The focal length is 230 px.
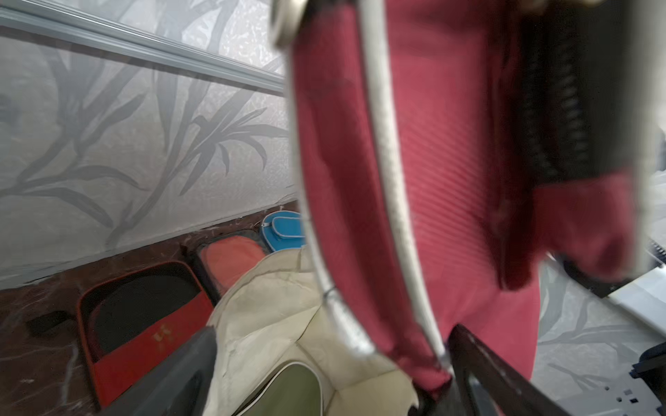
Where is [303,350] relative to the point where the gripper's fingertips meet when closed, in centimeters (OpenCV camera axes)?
(-5.9, 22.8, 38.7)

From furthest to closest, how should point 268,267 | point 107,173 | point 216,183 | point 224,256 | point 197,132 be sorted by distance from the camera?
point 216,183 > point 224,256 > point 197,132 > point 107,173 > point 268,267

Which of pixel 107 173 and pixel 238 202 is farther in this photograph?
pixel 238 202

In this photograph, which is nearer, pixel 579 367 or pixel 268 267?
pixel 268 267

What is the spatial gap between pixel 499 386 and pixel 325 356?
18.05 inches

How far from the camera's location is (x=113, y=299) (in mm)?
394

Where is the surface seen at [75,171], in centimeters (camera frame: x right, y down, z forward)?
(-42.1, -5.5, 38.2)

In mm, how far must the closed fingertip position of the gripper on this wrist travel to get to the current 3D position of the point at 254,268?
185

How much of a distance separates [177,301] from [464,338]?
1.643 ft

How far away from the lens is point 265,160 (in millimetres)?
710

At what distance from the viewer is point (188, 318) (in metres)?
0.420

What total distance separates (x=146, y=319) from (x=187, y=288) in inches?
3.07

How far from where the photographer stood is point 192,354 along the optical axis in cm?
8.1

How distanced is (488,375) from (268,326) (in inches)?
13.22

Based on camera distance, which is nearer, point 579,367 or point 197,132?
point 197,132

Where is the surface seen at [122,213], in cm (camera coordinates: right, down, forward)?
(-42.9, 1.3, 47.8)

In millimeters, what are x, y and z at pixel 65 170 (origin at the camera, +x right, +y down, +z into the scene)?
(-425, -55, 371)

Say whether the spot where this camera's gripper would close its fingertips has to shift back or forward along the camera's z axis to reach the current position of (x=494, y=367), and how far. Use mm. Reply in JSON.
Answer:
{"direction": "back", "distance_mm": 25}

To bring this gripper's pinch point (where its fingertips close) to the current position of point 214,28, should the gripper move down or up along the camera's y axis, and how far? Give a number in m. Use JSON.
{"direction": "up", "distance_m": 0.344}

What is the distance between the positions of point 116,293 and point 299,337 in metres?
0.333

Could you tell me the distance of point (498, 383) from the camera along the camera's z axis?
6.7cm

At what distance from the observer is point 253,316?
0.300m

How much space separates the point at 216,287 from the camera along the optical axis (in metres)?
0.493

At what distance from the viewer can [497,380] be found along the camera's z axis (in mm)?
67

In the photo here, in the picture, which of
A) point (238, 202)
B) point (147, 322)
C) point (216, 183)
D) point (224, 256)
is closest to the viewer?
point (147, 322)

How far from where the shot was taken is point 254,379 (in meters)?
0.389

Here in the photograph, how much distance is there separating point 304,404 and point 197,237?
43.0 cm
